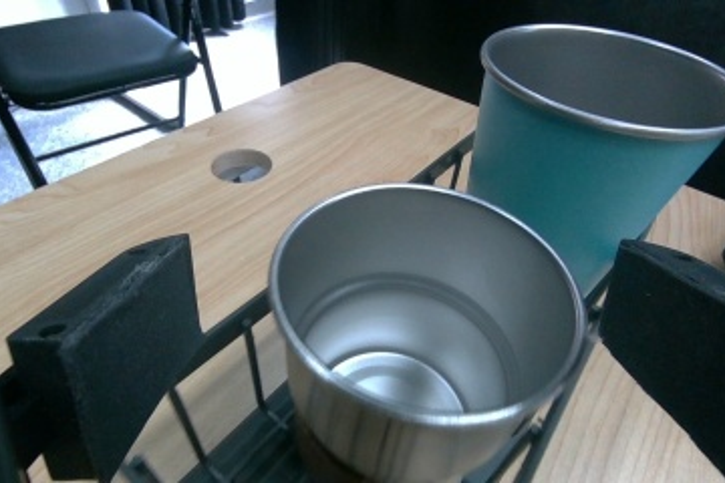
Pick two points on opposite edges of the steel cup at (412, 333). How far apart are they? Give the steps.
Physical size: about 6.2 cm
Edges: (280, 333), (583, 333)
Size in pixels = 583 - 280 = 303 px
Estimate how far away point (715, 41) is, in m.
0.901
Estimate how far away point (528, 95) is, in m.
0.124
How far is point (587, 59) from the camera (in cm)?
17.5
